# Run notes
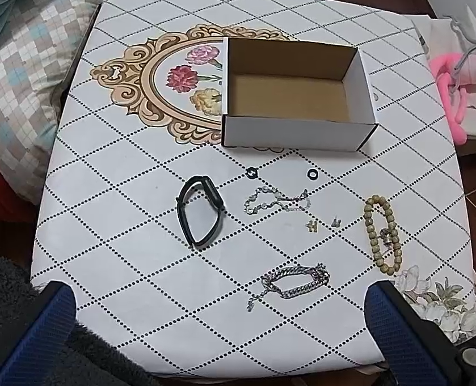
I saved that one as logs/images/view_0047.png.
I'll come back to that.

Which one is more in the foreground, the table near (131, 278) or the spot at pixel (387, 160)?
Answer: the table near (131, 278)
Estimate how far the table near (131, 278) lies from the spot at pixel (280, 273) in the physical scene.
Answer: 0.164 meters
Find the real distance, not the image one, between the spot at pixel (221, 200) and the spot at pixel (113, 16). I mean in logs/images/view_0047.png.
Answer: 0.365 meters
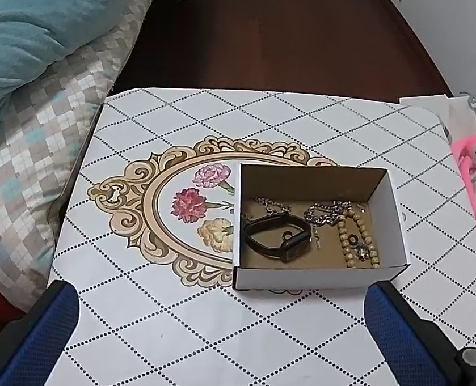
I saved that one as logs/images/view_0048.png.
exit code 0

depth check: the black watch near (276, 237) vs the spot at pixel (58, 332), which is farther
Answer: the black watch near (276, 237)
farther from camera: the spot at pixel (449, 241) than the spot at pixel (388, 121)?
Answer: nope
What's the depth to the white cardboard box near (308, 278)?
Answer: 0.336 meters
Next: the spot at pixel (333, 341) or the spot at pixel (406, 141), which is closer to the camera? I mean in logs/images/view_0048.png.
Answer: the spot at pixel (333, 341)
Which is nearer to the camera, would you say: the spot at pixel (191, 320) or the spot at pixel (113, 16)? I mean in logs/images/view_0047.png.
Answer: the spot at pixel (191, 320)
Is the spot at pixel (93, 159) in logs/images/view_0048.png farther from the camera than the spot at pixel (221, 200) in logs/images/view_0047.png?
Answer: yep
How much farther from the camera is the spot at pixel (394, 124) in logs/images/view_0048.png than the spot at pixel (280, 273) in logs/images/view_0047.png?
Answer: 0.142 meters
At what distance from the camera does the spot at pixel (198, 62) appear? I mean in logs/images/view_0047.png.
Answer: 0.468 meters
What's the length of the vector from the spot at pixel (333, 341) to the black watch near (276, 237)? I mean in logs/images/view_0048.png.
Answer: 0.138 meters
